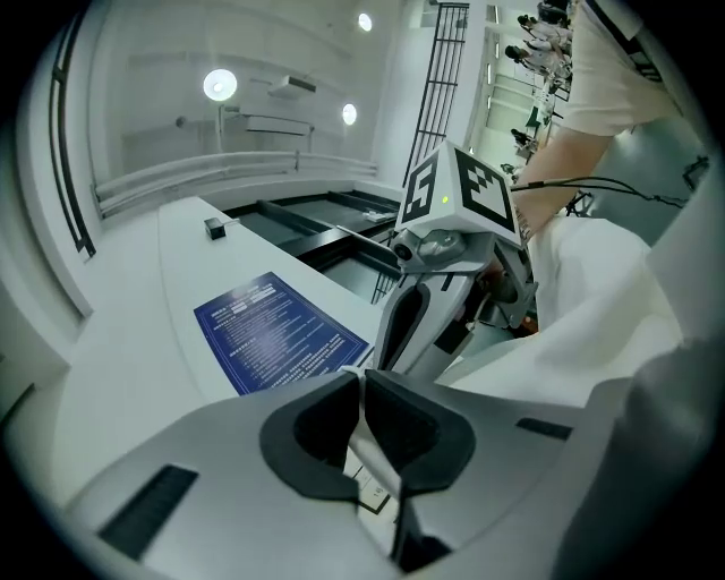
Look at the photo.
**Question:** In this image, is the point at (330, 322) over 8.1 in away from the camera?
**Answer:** yes

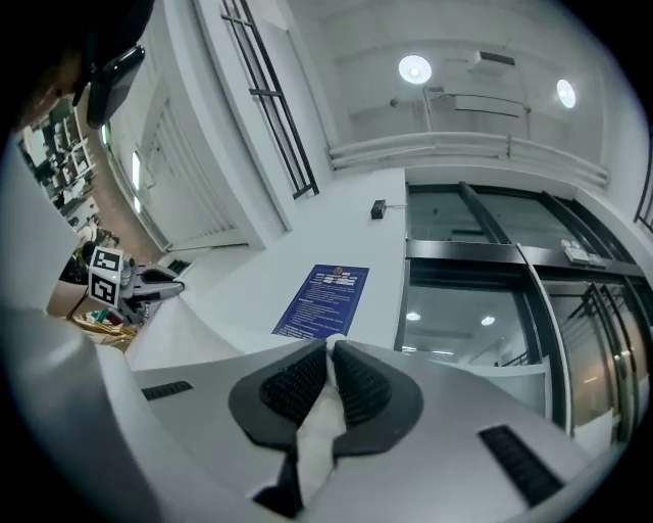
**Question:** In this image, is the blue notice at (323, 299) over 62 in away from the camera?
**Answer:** no

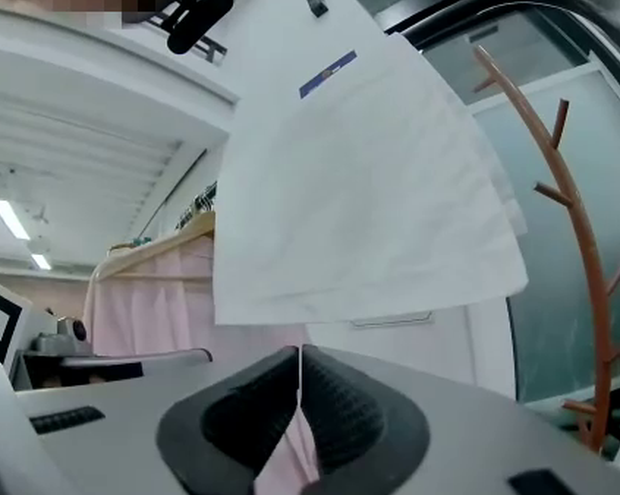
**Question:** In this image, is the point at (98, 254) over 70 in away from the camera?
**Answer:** yes

